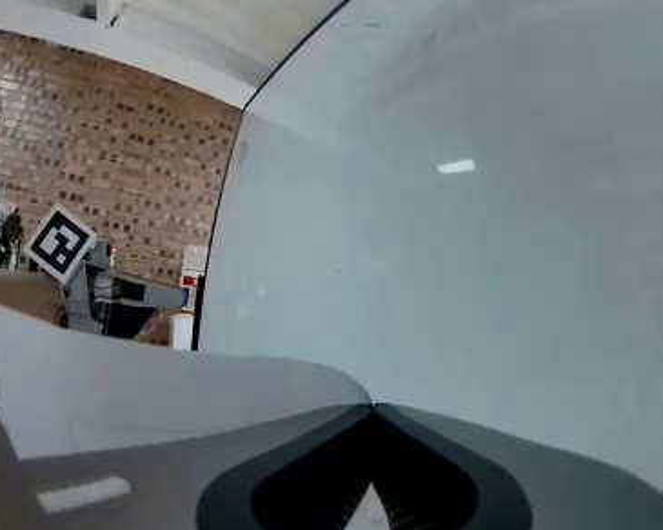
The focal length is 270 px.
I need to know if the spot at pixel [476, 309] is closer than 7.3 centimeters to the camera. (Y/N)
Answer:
N
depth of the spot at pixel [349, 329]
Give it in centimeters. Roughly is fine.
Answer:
Estimated at 25 centimeters.
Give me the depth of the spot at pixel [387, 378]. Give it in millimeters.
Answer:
208 millimeters or so.
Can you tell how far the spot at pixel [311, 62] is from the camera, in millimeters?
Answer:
The spot at pixel [311, 62] sits about 466 millimeters away.
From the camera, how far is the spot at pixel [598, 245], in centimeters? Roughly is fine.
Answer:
The spot at pixel [598, 245] sits about 10 centimeters away.
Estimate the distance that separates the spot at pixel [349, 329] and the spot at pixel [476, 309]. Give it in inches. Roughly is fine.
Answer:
Somewhere around 5 inches.
